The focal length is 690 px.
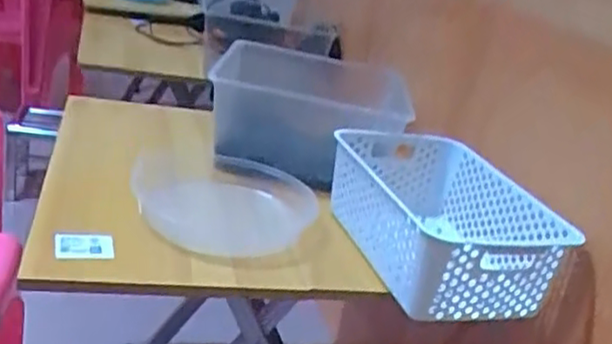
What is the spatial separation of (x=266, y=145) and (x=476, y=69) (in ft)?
1.027

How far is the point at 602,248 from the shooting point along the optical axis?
75.5cm

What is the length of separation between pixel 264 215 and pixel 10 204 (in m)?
1.207

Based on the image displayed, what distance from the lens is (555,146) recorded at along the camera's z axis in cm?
90.7

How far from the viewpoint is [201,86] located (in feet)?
5.193

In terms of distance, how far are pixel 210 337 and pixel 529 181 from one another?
2.100 feet

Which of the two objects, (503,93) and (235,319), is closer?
(503,93)

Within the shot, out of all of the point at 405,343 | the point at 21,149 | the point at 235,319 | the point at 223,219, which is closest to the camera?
the point at 223,219

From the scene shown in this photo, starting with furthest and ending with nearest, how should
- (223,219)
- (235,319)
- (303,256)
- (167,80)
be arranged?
1. (167,80)
2. (235,319)
3. (223,219)
4. (303,256)

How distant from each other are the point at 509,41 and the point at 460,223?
10.18 inches

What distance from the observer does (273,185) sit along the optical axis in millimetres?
973

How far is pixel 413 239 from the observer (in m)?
0.726

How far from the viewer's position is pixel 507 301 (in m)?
0.743

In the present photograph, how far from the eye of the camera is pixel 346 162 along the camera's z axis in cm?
88.9

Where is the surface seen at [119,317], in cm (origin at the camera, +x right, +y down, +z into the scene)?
(-33.2, 26.0, 123.4)

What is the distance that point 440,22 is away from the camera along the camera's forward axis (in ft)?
3.040

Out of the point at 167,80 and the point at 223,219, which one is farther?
the point at 167,80

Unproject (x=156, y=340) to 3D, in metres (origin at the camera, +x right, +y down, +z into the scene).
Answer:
(-0.266, 0.301, 1.226)

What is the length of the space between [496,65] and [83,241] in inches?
22.29

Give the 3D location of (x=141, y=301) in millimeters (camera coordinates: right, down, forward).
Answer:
(-284, 225, 1194)

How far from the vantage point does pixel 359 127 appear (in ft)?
3.154

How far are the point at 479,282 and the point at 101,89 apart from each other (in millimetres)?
1504

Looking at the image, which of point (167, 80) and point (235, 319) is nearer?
point (235, 319)
